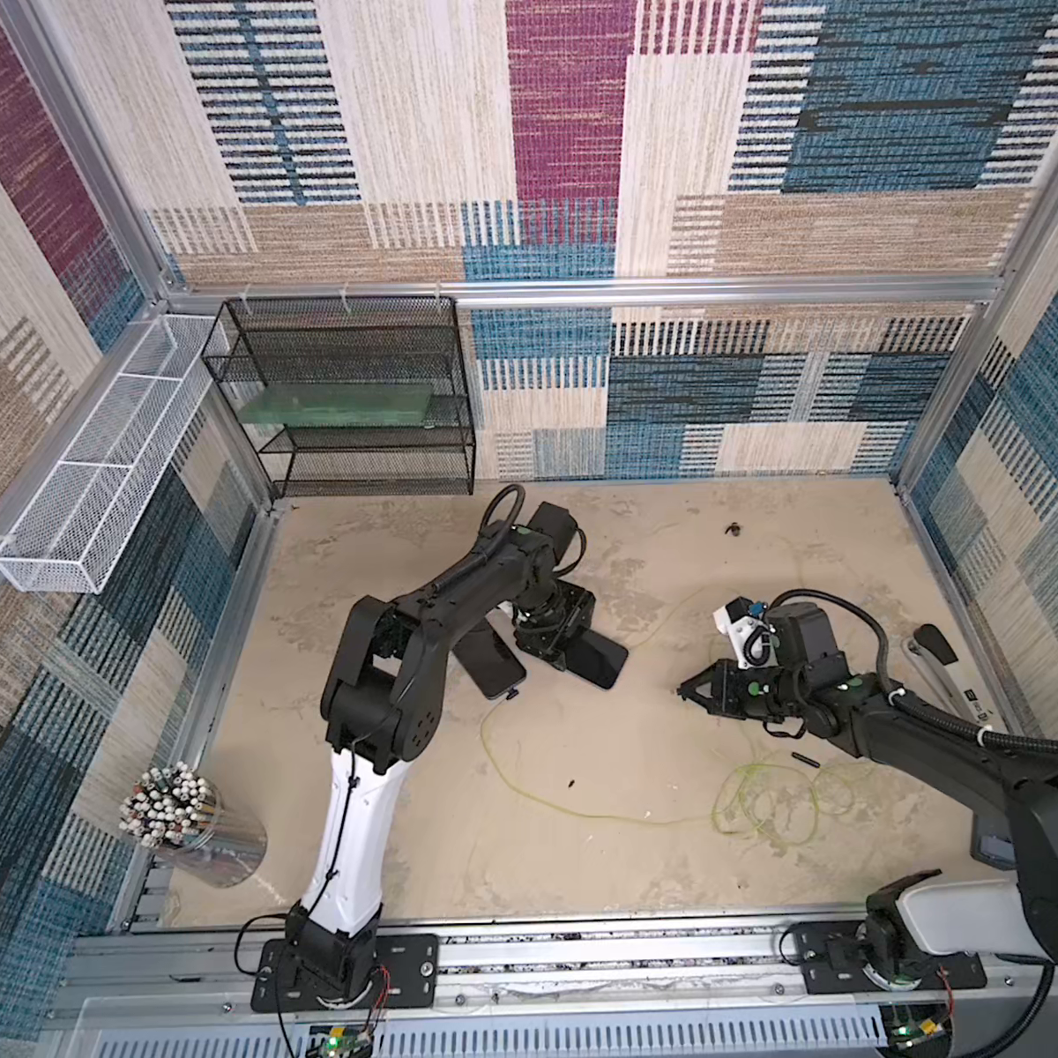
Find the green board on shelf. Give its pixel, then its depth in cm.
(261, 405), 104.8 cm
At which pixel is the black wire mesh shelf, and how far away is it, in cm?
(349, 396), 107.8 cm
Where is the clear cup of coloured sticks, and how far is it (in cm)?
(175, 810), 68.4 cm
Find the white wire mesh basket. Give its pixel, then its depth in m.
(78, 517), 0.731 m
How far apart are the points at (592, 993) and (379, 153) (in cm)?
101.5
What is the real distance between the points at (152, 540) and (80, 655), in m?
0.20
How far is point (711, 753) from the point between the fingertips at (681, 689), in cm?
10.9
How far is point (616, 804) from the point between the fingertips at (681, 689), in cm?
17.1
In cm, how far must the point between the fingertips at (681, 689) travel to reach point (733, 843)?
19.7
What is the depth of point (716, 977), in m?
0.75
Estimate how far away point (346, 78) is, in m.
0.76
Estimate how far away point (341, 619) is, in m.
1.05
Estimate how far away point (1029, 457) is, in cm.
94.7
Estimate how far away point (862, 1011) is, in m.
0.73
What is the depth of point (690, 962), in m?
0.77
